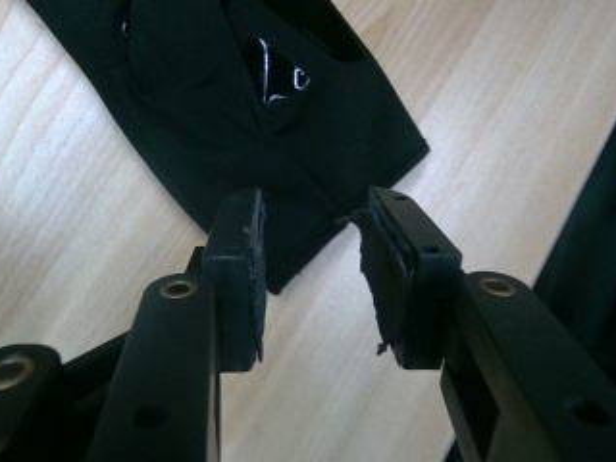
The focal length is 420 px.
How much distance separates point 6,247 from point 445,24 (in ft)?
0.682

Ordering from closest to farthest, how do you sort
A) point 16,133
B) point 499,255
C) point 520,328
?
point 520,328, point 16,133, point 499,255

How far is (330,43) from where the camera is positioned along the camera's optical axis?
16.9 cm

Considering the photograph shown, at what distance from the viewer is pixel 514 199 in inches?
7.73

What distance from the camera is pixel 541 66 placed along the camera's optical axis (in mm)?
205

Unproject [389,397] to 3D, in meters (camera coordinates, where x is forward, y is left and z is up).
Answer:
(0.176, -0.034, -0.069)

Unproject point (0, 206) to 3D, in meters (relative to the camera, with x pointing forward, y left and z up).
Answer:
(0.149, 0.114, 0.009)

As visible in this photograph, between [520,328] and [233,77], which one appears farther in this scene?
[233,77]

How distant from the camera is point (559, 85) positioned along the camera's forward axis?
20.7 cm

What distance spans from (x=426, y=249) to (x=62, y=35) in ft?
0.509

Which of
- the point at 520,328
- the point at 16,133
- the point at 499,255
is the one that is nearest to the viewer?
the point at 520,328

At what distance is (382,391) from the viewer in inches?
6.90

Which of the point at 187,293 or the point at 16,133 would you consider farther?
the point at 16,133

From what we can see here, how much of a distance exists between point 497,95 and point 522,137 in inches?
0.91

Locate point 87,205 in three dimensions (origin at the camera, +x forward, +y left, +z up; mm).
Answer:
(155, 84, 10)

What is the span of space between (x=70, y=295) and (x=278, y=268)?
3.10 inches

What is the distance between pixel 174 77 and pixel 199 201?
1.88 inches

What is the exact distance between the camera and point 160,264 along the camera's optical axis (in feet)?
0.523

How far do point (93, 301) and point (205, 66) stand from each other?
99mm

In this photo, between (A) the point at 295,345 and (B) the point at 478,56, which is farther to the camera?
(B) the point at 478,56

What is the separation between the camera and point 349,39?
171mm

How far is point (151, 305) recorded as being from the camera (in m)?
0.070

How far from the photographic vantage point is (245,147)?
0.519ft
